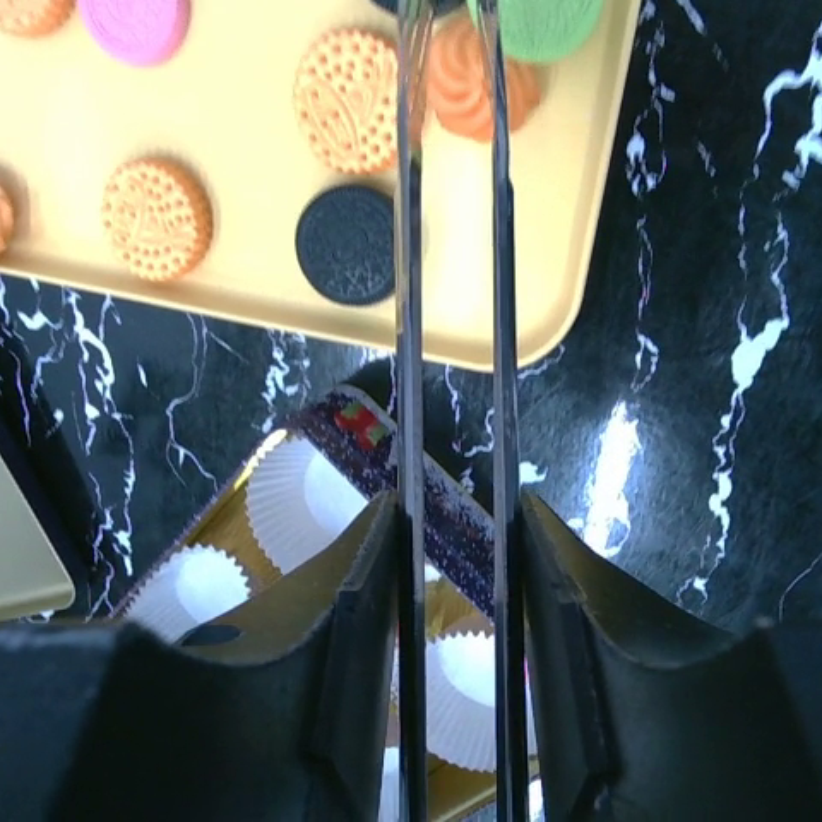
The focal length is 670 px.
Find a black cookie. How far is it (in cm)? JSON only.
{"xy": [346, 226], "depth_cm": 25.0}
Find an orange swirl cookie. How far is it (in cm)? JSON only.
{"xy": [156, 209], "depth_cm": 26.9}
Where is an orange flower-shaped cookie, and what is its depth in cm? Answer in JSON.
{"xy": [456, 89], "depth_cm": 22.6}
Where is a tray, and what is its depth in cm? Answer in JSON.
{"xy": [45, 112], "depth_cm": 27.9}
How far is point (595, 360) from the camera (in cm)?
25.9
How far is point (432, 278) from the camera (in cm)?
26.1
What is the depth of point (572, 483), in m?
0.277
